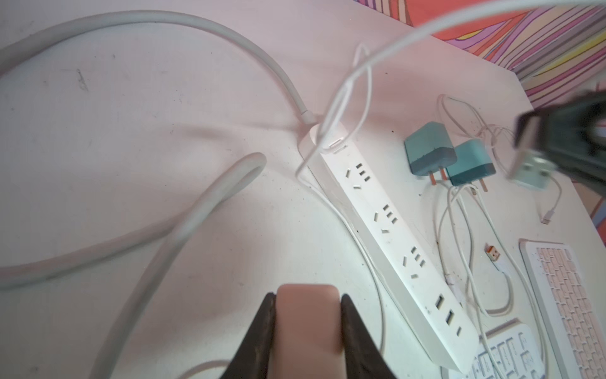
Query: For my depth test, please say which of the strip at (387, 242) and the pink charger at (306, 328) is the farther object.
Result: The strip is deeper.
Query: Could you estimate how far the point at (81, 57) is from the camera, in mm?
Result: Estimated at 147 millimeters.
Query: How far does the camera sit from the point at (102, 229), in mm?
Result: The camera is 123 millimeters from the point at (102, 229).
